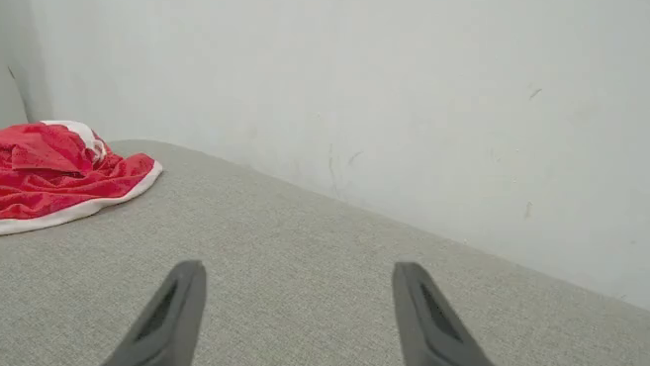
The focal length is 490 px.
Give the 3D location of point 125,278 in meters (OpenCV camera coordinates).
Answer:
(-0.145, 0.068, 0.341)

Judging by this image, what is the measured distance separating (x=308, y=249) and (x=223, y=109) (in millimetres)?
444

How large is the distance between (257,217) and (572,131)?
1.080ft

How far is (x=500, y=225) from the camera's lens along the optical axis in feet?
1.906

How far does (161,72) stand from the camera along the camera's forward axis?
83.2 centimetres

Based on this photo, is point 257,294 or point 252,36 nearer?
point 257,294

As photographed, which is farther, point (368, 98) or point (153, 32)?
point (153, 32)

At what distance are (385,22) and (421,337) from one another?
54.8 cm

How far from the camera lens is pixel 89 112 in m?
0.995

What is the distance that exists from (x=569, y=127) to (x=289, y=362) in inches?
15.47

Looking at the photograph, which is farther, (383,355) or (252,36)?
(252,36)

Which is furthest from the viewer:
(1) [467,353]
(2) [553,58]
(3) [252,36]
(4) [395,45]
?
(3) [252,36]

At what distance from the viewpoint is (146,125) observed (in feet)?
2.969

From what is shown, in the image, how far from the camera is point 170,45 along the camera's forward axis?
31.51 inches

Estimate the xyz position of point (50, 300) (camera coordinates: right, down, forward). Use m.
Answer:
(-0.187, 0.079, 0.316)

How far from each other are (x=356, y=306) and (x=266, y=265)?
8.1cm

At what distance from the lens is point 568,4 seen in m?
0.483

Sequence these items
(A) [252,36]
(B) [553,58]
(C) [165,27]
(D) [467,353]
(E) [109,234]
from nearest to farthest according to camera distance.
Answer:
(D) [467,353]
(E) [109,234]
(B) [553,58]
(A) [252,36]
(C) [165,27]

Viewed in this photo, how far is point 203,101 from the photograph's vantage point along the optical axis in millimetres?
799

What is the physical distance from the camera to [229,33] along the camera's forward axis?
0.725 m

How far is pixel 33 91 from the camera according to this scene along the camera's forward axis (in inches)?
43.22

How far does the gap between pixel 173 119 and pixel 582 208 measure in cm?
64.6

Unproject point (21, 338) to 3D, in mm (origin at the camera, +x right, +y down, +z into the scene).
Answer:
(-189, 96, 283)
